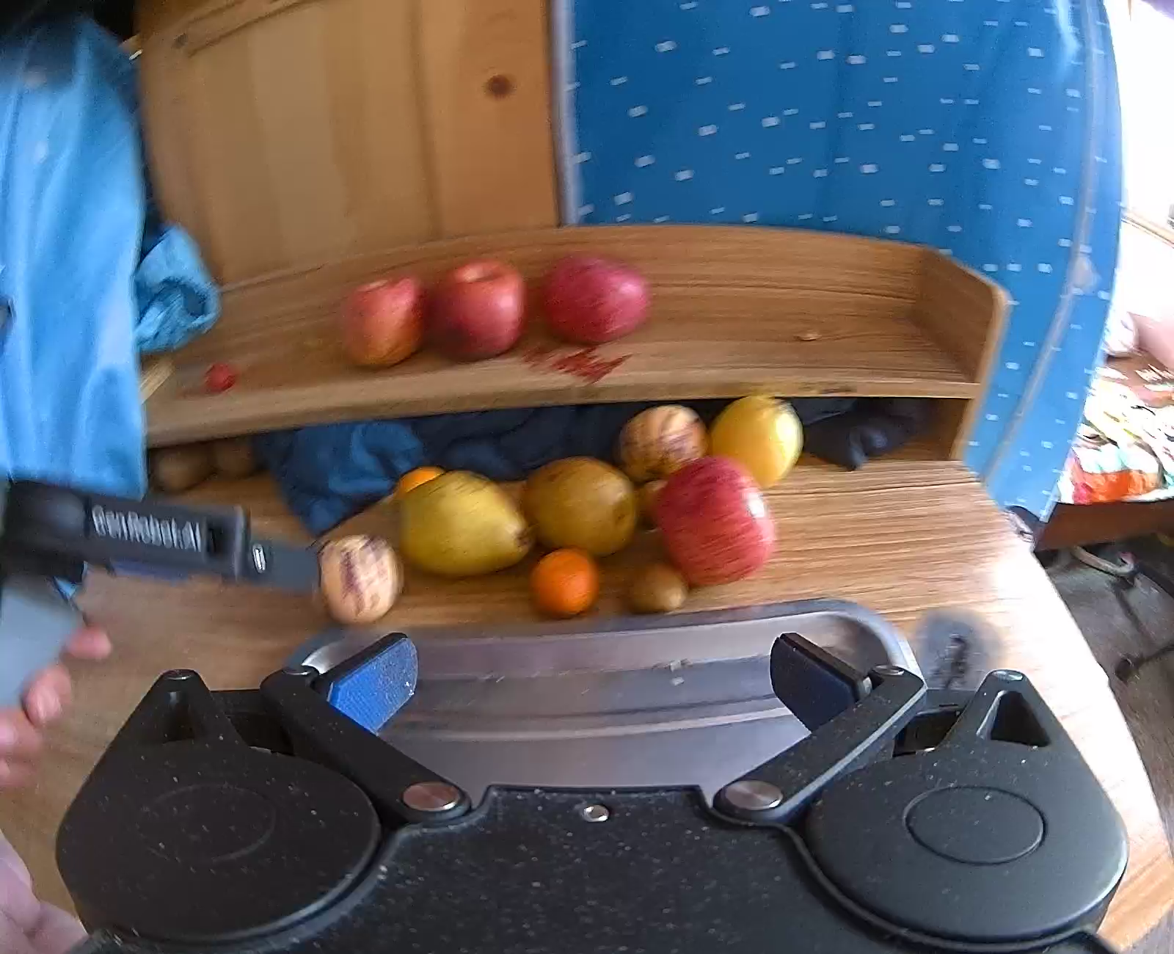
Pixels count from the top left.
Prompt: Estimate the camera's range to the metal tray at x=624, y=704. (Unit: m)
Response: ~0.229 metres

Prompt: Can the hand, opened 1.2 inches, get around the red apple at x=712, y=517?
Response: no

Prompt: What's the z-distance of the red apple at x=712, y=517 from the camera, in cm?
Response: ~24.0 centimetres

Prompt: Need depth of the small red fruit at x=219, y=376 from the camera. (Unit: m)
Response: ~0.342 metres

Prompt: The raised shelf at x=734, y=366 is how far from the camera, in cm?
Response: ~32.4 centimetres

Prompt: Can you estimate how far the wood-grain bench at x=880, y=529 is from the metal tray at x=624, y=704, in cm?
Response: ~19.1 centimetres

